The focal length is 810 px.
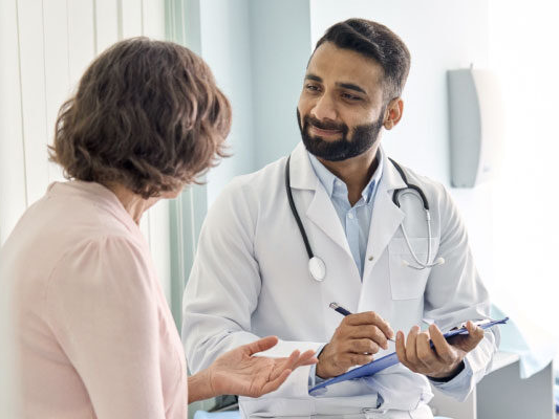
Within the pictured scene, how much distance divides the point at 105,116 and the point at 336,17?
1.86 metres

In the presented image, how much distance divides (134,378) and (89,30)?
138 cm

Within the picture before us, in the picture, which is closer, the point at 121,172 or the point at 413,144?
the point at 121,172

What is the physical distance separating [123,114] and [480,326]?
94cm

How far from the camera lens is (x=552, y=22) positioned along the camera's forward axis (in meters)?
3.81

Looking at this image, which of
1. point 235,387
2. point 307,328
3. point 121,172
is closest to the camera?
point 121,172

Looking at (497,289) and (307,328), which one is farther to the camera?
(497,289)

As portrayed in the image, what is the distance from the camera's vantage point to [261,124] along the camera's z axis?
275 centimetres

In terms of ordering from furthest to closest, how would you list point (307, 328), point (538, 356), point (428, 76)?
point (428, 76) > point (538, 356) > point (307, 328)

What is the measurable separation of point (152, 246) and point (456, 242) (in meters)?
0.90

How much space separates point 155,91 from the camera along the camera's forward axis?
3.27 ft

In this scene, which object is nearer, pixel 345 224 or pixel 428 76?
pixel 345 224

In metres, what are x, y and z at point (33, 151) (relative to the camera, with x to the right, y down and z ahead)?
(-0.57, -0.14, 1.90)

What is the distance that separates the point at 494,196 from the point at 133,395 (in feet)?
11.0

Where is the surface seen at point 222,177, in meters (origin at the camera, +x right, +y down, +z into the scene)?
(-0.18, -0.10, 2.58)

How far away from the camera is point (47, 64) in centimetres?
194

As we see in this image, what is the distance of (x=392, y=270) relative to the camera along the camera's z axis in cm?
176

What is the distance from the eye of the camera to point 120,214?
3.34ft

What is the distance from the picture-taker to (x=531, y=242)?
12.9 ft

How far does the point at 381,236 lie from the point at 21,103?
865 millimetres

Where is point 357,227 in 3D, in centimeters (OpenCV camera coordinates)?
(18, 4, 182)

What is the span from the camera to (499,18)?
13.0ft

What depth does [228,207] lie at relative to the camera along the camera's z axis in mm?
1760
